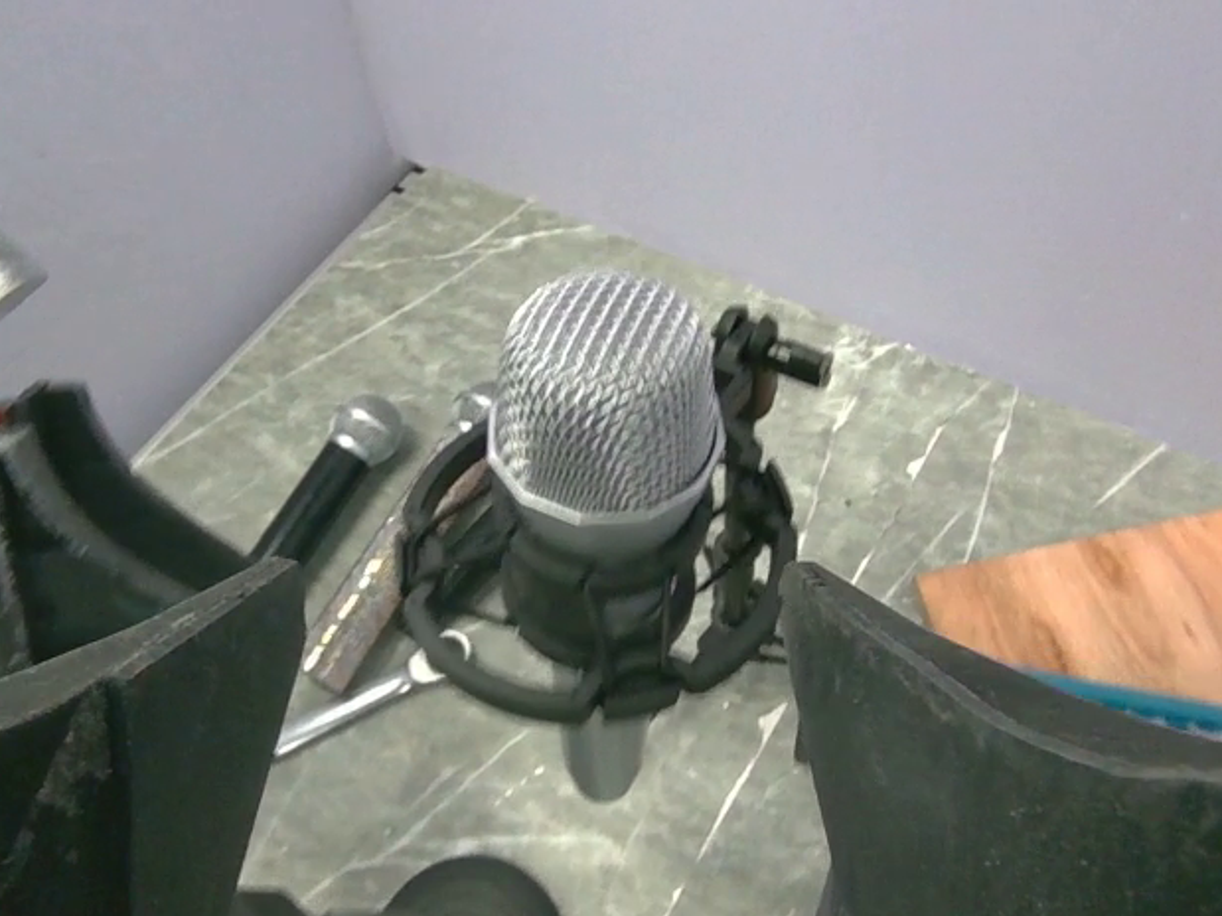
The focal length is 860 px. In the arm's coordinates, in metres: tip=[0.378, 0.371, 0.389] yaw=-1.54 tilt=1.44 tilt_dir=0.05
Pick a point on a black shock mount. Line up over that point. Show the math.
Black shock mount: at (745, 593)
Where the gripper would land: (583, 671)
Gap right in the picture ≈ 0.038 m
Gap up in the picture ≈ 0.020 m
Picture right, in the arm's axes = (cos(yaw), sin(yaw)) = (cos(-1.54), sin(-1.54)) = (0.031, -1.000)
Picture up, in the arm's axes = (-sin(yaw), cos(yaw)) = (1.000, 0.031)
Move = gap right × picture right + gap up × picture up = 0.038 × (0.031, -1.000) + 0.020 × (1.000, 0.031) = (0.021, -0.037) m
Goal = tip + move = (0.378, 0.371) + (0.021, -0.037) = (0.399, 0.334) m
Distance to move = √(0.021² + (-0.037)²) = 0.043 m
Lined up before the move (within 0.02 m)? 0.043 ≥ 0.02, so no
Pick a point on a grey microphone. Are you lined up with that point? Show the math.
Grey microphone: at (601, 453)
Where the gripper would land: (583, 671)
Gap right in the picture ≈ 0.013 m
Gap up in the picture ≈ 0.024 m
Picture right, in the arm's axes = (cos(yaw), sin(yaw)) = (cos(-1.54), sin(-1.54)) = (0.031, -1.000)
Picture up, in the arm's axes = (-sin(yaw), cos(yaw)) = (1.000, 0.031)
Move = gap right × picture right + gap up × picture up = 0.013 × (0.031, -1.000) + 0.024 × (1.000, 0.031) = (0.024, -0.012) m
Goal = tip + move = (0.378, 0.371) + (0.024, -0.012) = (0.402, 0.359) m
Distance to move = √(0.024² + (-0.012)²) = 0.027 m
Lined up (within 0.02 m)? 0.027 ≥ 0.02, so no
